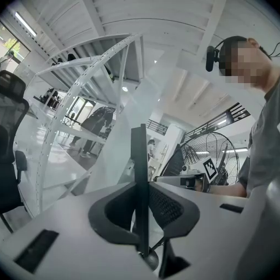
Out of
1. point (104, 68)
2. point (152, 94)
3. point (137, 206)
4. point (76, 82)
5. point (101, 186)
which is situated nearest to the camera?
point (137, 206)

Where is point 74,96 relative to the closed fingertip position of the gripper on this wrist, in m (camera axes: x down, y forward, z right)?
(-0.258, 0.191, -0.314)

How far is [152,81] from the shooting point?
78.1 centimetres

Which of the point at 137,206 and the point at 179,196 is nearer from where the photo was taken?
the point at 179,196

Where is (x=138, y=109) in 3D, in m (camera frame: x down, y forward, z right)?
(-0.281, 0.736, -0.013)

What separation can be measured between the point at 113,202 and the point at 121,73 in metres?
0.738

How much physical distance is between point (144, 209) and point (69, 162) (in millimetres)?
1033

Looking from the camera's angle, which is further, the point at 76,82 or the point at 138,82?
the point at 138,82

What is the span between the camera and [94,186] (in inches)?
25.19

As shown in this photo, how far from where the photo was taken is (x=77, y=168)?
2.466ft

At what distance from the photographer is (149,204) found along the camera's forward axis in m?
0.093

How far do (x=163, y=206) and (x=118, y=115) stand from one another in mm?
794

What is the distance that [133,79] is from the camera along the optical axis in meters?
0.937

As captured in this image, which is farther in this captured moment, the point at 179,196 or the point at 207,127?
the point at 207,127

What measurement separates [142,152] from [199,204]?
82 mm

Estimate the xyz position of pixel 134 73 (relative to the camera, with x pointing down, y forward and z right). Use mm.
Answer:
(-797, 823, -69)

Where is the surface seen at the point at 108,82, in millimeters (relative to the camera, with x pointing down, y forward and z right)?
(-436, 527, -241)

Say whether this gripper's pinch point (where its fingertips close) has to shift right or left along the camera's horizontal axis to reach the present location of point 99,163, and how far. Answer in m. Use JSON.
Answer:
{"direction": "left", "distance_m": 0.362}

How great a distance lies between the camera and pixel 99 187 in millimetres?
638

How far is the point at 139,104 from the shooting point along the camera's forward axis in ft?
2.438

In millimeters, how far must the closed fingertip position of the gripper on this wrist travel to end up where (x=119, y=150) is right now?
606

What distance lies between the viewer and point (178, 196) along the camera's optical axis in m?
0.064

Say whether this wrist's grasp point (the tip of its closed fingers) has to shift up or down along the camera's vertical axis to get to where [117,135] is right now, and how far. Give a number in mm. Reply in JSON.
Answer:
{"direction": "up", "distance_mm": 90}

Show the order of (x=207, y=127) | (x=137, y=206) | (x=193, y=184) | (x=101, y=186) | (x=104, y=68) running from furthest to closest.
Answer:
(x=207, y=127), (x=101, y=186), (x=104, y=68), (x=193, y=184), (x=137, y=206)

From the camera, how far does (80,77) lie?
0.292 m

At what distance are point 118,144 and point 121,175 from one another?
0.268 meters

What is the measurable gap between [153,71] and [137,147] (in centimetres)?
108.9
